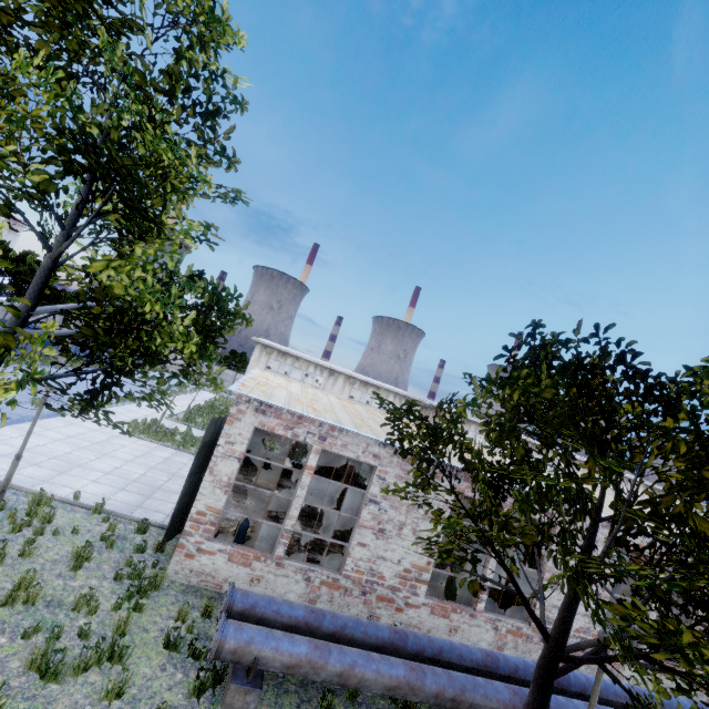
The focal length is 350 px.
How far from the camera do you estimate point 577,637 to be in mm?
11211

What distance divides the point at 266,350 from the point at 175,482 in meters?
17.3

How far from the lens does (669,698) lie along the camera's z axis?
4.91m

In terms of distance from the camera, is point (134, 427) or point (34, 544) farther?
point (134, 427)

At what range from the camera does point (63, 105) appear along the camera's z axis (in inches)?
175

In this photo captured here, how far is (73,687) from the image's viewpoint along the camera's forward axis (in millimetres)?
5715

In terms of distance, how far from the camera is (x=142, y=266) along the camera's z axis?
22.1 feet

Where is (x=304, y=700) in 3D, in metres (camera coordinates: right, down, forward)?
(-0.99, 6.79, 6.95)

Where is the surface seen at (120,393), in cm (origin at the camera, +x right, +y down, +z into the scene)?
(-1937, 325, 2931)

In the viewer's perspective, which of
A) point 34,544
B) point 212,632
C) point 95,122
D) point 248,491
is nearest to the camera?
point 95,122

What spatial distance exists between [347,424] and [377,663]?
17.7 feet

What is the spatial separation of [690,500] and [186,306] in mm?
8859

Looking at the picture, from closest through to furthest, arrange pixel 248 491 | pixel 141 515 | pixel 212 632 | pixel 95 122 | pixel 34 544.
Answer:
pixel 95 122 → pixel 212 632 → pixel 34 544 → pixel 141 515 → pixel 248 491

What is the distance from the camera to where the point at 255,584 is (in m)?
9.45

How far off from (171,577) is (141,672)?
9.35 feet

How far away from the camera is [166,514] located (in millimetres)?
12273

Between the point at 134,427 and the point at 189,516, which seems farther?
the point at 134,427

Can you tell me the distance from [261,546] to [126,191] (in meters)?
10.7

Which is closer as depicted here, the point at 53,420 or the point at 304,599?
the point at 304,599

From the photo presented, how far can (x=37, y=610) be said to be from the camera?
684cm

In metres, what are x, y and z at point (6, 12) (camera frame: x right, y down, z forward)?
(-4.62, -4.53, 4.70)

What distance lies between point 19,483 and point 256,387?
7897 mm

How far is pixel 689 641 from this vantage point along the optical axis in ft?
12.2
